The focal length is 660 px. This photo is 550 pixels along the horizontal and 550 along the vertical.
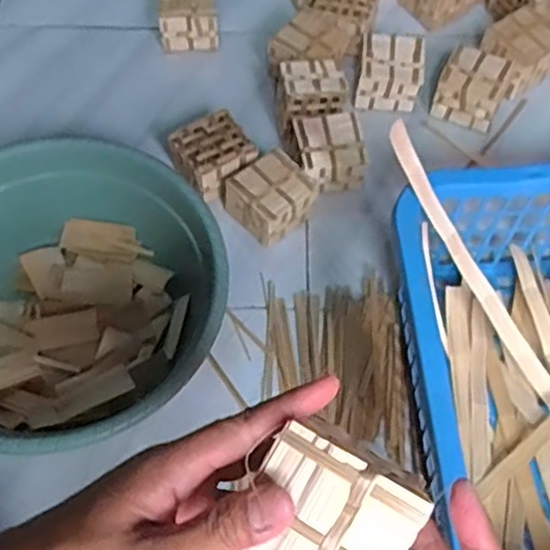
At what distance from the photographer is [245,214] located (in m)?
0.697

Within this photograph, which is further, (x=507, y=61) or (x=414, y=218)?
(x=507, y=61)

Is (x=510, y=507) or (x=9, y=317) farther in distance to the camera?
(x=9, y=317)

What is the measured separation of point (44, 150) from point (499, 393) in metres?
0.493

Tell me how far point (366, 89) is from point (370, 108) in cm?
2.8

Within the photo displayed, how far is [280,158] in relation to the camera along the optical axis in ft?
2.329

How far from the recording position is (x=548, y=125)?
0.816 m

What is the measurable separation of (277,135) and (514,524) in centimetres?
47.5

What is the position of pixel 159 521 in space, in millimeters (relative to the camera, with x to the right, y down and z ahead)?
(-49, 105, 273)

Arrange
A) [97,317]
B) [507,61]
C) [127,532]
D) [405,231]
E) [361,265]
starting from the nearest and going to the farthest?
[127,532], [405,231], [97,317], [361,265], [507,61]

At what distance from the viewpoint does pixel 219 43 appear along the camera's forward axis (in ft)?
2.739

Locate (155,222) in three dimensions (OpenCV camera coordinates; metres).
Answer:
(-0.122, -0.053, 0.676)

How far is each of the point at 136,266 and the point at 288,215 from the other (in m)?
0.163

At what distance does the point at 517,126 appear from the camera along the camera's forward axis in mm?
811

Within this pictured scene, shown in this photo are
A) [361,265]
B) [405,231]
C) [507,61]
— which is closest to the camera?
[405,231]

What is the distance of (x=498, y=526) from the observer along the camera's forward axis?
579mm

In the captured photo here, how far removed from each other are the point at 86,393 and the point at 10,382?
73mm

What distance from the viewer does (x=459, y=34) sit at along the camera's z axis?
88.6cm

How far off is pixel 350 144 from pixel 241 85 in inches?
7.19

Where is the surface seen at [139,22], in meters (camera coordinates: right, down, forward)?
(-0.171, -0.316, 0.858)

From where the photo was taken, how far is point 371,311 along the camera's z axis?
26.57 inches

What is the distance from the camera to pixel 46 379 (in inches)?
23.70

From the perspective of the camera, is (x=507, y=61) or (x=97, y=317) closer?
(x=97, y=317)
